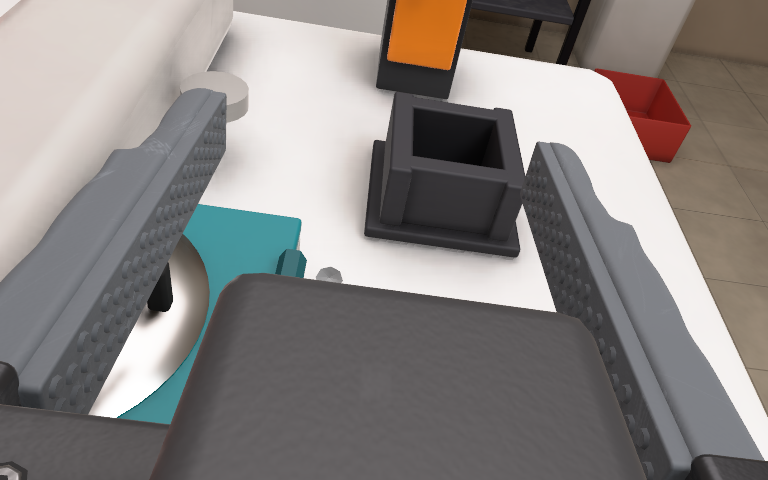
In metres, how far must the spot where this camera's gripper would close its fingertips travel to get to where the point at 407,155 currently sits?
0.19

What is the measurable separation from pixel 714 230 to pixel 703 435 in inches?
85.73

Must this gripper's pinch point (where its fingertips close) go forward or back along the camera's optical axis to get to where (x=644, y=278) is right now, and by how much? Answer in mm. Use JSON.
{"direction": "back", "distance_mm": 50}

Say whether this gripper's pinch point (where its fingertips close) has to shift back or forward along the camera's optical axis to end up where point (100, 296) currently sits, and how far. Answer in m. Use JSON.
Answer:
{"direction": "back", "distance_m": 0.074}

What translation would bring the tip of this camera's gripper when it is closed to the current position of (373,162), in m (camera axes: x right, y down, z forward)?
(-0.006, -0.026, 0.250)

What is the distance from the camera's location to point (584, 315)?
0.380 ft

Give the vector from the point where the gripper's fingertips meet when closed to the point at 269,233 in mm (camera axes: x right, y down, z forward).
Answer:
(-51, 22, 116)

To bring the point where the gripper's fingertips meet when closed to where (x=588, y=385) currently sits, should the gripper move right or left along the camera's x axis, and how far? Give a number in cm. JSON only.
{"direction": "right", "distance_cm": 1.6}

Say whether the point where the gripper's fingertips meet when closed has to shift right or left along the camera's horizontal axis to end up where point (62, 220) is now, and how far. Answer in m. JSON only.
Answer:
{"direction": "left", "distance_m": 0.053}

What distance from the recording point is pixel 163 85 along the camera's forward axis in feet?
1.19

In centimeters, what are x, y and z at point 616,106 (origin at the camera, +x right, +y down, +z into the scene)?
(20.6, -11.8, 55.1)

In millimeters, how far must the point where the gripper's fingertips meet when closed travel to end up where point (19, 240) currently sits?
156

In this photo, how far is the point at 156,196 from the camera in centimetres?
11.5

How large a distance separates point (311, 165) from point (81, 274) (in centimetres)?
32.9

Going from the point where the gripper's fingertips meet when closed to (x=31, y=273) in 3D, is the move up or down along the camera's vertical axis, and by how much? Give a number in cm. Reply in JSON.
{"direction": "down", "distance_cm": 3.0}

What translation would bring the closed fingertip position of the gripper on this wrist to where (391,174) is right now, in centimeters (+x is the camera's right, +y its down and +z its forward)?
(0.5, -1.1, 17.9)

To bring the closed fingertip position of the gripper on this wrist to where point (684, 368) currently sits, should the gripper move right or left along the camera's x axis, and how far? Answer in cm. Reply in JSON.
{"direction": "right", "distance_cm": 4.8}

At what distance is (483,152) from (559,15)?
196.8 cm

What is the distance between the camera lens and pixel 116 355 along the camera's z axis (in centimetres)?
10.3

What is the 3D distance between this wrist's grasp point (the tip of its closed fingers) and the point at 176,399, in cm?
11.8
